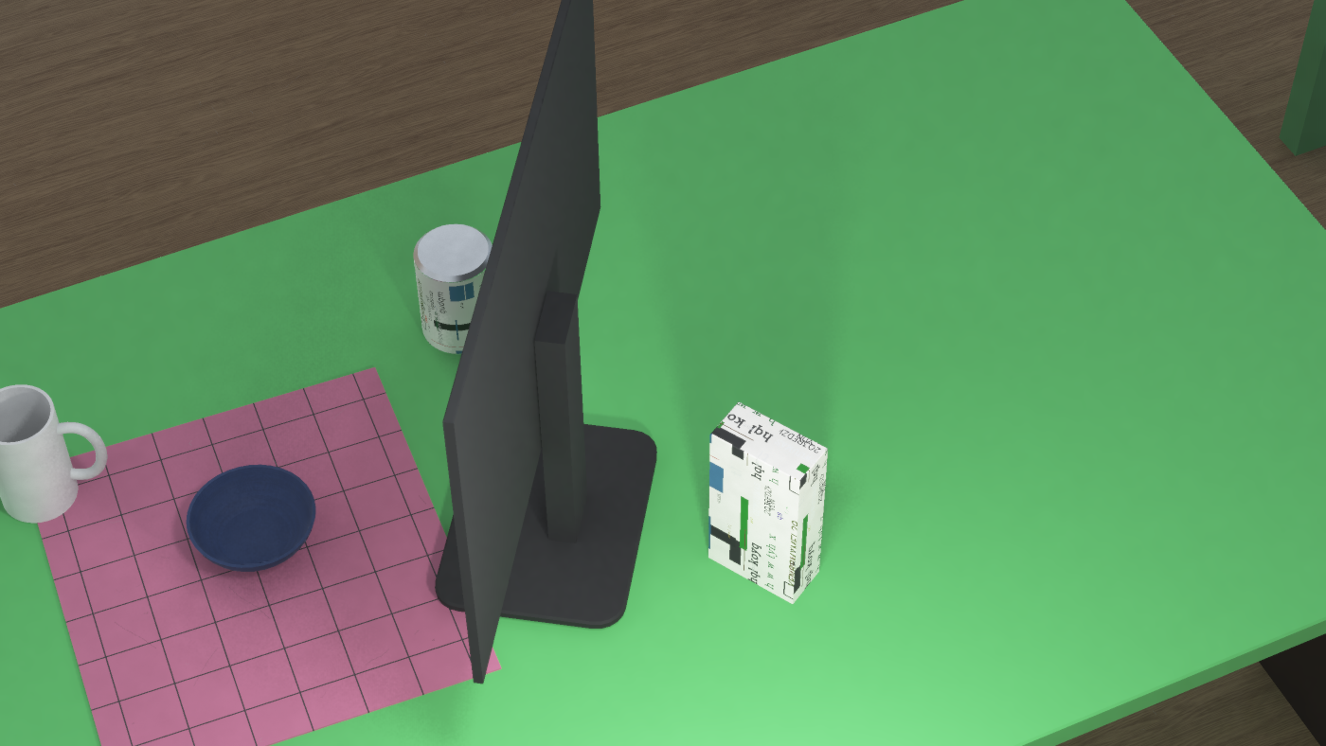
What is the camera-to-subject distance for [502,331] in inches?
72.85

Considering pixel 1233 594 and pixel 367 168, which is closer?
pixel 1233 594

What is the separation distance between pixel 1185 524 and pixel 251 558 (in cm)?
83.6

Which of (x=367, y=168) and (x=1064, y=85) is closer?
(x=1064, y=85)

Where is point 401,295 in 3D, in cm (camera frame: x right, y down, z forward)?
(-25.5, -7.5, 240.6)

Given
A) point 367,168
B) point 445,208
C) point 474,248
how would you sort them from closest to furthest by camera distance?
point 474,248 → point 445,208 → point 367,168

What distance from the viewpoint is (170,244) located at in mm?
3636

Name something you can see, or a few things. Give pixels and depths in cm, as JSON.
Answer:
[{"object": "bowl", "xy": [251, 517], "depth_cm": 222.5}, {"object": "can", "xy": [449, 282], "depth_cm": 227.4}]

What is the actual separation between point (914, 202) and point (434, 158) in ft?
4.621

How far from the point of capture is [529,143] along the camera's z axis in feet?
6.163

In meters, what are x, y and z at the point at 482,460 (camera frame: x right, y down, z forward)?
(-0.134, 0.065, 1.831)

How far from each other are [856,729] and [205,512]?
0.612 meters

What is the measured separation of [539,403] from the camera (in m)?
2.054

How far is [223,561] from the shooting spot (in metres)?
2.183

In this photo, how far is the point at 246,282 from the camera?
2419 mm

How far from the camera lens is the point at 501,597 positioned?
1.990 m

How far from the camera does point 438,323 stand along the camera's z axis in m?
2.324

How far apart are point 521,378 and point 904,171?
2.261 ft
